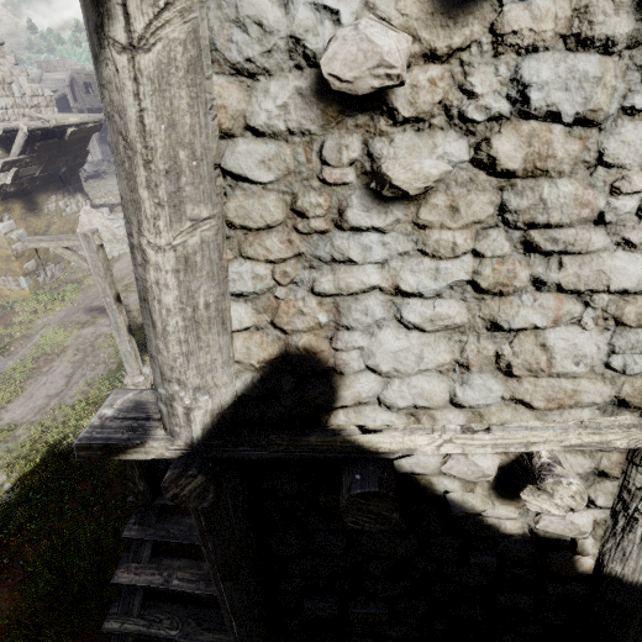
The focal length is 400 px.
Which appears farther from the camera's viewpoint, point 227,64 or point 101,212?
point 101,212

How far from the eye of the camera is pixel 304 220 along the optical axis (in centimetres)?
180

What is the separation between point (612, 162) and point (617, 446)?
144cm

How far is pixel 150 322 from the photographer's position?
199cm

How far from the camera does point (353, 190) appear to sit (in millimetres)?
1727

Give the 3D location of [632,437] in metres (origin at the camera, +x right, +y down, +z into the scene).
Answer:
(1.60, 0.59, 2.07)

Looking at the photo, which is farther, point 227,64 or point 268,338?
point 268,338

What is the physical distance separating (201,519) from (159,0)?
267 cm

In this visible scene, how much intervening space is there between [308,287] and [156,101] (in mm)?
991

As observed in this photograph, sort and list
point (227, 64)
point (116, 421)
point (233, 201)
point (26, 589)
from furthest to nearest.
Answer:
point (26, 589)
point (116, 421)
point (233, 201)
point (227, 64)

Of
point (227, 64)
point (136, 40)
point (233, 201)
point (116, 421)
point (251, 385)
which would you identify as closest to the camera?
point (136, 40)

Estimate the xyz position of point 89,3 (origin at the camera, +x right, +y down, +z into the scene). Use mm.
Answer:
(-833, -1144, 1370)

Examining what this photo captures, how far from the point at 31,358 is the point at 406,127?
14.3 metres

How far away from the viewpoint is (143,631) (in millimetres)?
5247

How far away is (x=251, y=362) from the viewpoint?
84.3 inches

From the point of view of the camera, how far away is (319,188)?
5.68 ft

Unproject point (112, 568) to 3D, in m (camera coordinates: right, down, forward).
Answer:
(-3.43, 4.06, 6.61)

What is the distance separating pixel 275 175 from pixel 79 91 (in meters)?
45.3

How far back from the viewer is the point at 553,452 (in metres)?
2.20

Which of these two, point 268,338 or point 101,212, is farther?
point 101,212

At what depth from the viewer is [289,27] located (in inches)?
57.8

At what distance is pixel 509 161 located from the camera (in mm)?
1632

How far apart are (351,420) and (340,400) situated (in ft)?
0.49
